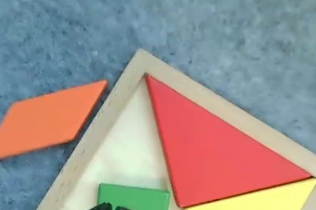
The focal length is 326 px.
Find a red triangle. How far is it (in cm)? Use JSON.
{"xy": [213, 148], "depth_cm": 16.5}
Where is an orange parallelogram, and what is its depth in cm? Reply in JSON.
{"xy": [43, 119], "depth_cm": 16.2}
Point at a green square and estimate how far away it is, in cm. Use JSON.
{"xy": [137, 205], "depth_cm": 16.1}
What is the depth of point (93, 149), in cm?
16.3
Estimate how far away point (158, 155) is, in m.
0.169
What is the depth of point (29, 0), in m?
0.174
